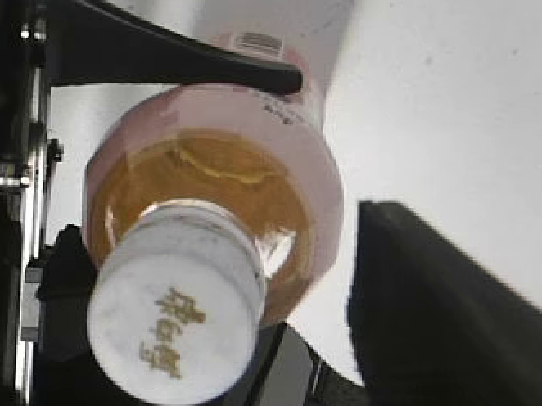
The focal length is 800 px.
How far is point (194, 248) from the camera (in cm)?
13.3
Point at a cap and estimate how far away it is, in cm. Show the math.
Pixel: (180, 288)
Endpoints: (156, 402), (197, 202)
Size in the image = sqrt((197 - 156)**2 + (402 - 202)**2) = 204 px
Actual size ~ 3.5 cm
Distance = focal length * actual size / size in the image = 800 * 3.5 / 204 = 13.7 cm
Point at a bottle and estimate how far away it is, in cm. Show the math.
Pixel: (213, 192)
Endpoints: (89, 247), (338, 235)
Size in the image = sqrt((338 - 89)**2 + (247 - 235)**2) = 249 px
Actual size ~ 5.7 cm
Distance = focal length * actual size / size in the image = 800 * 5.7 / 249 = 18.3 cm
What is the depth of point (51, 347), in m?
0.213
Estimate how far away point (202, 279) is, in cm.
13.0
